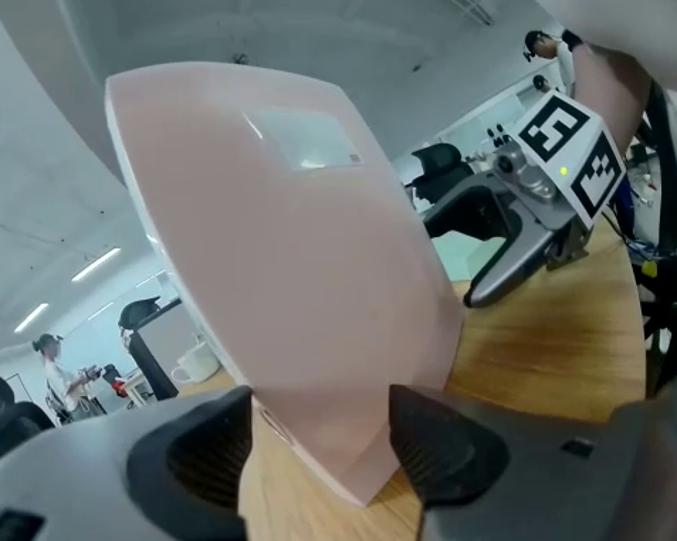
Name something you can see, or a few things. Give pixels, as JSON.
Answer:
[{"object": "pink case", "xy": [281, 252]}]

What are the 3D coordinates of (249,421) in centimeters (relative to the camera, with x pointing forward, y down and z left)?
(7.1, 6.2, 3.6)

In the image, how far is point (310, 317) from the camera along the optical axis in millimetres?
103

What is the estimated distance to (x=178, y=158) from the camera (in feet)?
0.234

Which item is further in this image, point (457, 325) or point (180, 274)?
point (457, 325)

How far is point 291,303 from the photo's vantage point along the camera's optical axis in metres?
0.096

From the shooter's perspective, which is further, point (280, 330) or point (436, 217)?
point (436, 217)

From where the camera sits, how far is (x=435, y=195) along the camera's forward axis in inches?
40.56

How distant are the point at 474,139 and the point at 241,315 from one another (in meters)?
7.228

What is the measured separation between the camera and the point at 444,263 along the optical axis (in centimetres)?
35.4

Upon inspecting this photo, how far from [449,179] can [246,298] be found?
4.299 feet

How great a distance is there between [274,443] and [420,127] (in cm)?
649.4

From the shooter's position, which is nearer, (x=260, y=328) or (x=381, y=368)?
(x=260, y=328)

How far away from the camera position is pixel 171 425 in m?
0.040

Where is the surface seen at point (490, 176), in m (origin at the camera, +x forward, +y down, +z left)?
(0.190, -0.098, -0.158)

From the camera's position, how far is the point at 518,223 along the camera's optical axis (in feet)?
0.490

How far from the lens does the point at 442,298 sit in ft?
0.675

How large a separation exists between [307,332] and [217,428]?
0.057 m
